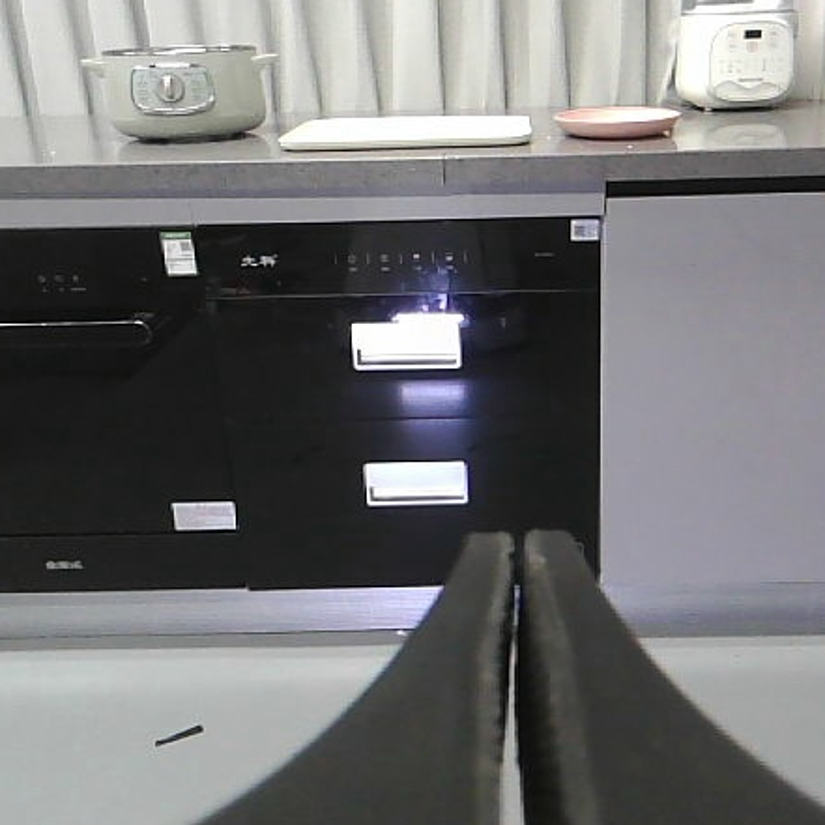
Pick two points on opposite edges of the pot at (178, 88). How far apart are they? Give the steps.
Actual size ≈ 13.5 cm
Endpoints: (178, 47), (178, 139)
Size in pixels = 139 − 47 = 92 px
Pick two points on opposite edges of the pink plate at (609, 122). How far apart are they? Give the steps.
Actual size ≈ 17.7 cm
Endpoints: (558, 122), (676, 122)
Size in pixels = 676 − 558 = 118 px
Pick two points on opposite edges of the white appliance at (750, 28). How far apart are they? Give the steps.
Actual size ≈ 20.4 cm
Endpoints: (680, 28), (796, 28)
Size in pixels = 796 − 680 = 116 px
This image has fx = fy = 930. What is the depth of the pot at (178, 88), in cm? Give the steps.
Depth = focal length × actual size / size in pixels = 930 × 13.5 / 92 = 136.5 cm
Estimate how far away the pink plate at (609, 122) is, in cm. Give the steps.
Depth = focal length × actual size / size in pixels = 930 × 17.7 / 118 = 139.5 cm
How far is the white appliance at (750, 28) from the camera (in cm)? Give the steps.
Depth = focal length × actual size / size in pixels = 930 × 20.4 / 116 = 163.6 cm
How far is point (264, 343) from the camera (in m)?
1.399
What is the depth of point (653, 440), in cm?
145.3
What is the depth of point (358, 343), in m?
1.399
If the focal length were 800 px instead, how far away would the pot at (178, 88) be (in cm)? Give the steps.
Depth = focal length × actual size / size in pixels = 800 × 13.5 / 92 = 117.4 cm
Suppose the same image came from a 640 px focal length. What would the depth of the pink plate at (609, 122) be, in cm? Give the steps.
Depth = focal length × actual size / size in pixels = 640 × 17.7 / 118 = 96.0 cm
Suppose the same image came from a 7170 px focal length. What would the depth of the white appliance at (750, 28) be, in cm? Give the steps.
Depth = focal length × actual size / size in pixels = 7170 × 20.4 / 116 = 1260.9 cm
